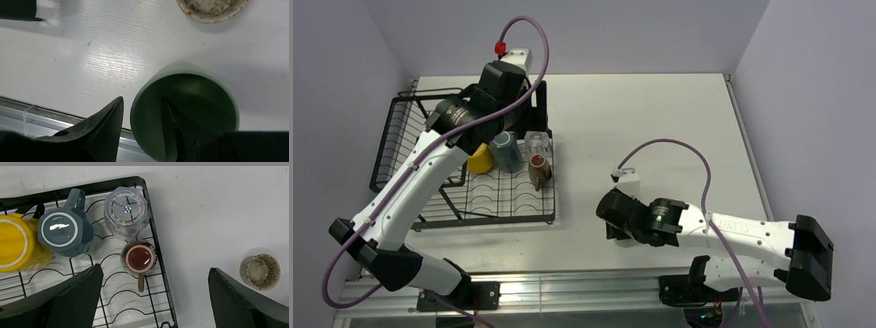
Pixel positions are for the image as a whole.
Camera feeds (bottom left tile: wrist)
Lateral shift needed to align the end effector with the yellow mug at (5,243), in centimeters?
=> My estimate is 21.9 centimeters left.
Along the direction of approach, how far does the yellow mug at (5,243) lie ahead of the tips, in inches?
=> Something like 4.7 inches.
